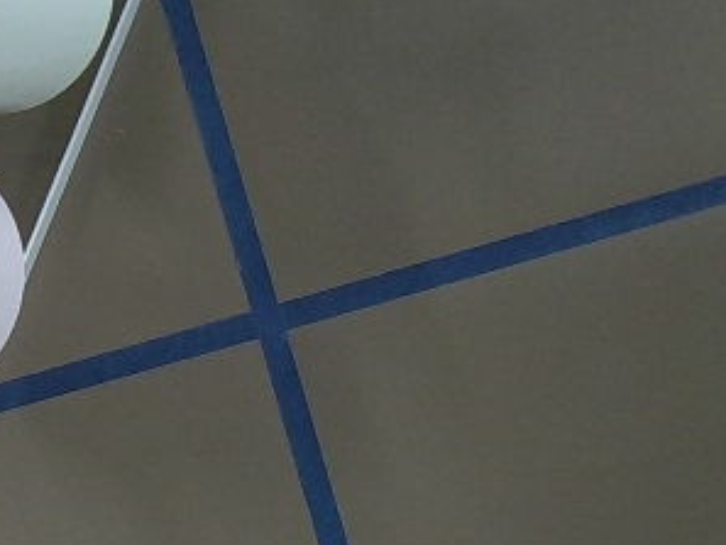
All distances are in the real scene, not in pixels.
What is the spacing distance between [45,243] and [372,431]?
5.20 inches

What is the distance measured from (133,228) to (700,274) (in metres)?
0.20

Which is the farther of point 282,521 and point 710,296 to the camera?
point 710,296

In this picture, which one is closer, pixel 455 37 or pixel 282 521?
pixel 282 521

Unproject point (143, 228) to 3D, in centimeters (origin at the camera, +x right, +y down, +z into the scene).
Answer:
(-7.7, -1.6, 39.5)

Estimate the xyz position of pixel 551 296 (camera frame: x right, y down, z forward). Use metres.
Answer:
(0.066, 0.009, 0.410)

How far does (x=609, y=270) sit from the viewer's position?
0.41m

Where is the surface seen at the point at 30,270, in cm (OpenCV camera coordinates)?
(-11.6, -0.1, 38.9)

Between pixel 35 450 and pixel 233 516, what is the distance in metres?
0.07

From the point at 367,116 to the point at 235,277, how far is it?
0.07 m

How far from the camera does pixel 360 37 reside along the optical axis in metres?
0.41

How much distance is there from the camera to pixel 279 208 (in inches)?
15.84

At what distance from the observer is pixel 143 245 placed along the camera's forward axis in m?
0.40

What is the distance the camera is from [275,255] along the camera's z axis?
1.312 ft

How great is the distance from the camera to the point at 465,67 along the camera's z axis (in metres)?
0.42

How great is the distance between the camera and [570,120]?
419mm

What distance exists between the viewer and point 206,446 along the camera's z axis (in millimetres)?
388

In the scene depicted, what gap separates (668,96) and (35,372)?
0.24 m

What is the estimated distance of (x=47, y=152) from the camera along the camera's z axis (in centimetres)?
39.4
